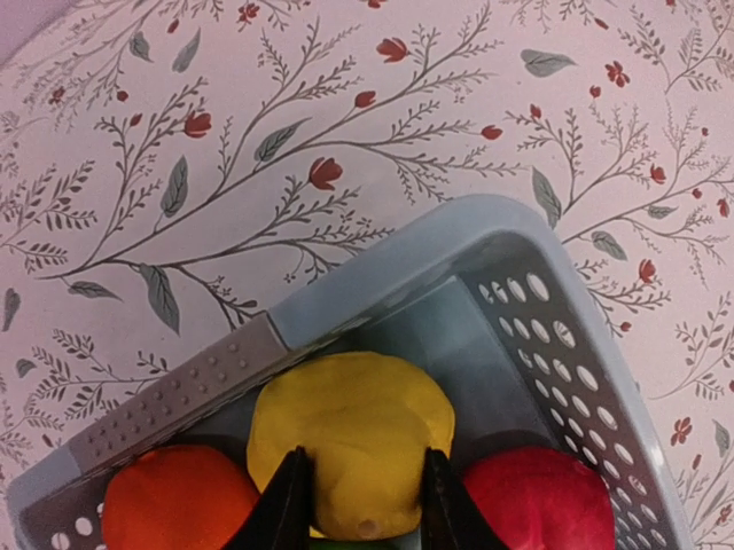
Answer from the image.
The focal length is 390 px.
[request] If I'm looking through this camera, how far away is point x=399, y=259?
[reply] 0.084 m
[request] If I'm looking through this camera, how far away is point x=415, y=172?
[reply] 0.170 m
[request] If I'm looking through this camera, how far away is point x=520, y=183?
[reply] 0.167 m
[request] If I'm looking through this camera, how far away is point x=36, y=277?
[reply] 0.180 m
[request] If I'm looking through this camera, how far away is point x=639, y=181?
[reply] 0.163 m
[request] If I'm looking through this camera, how far away is point x=481, y=42?
[reply] 0.173 m
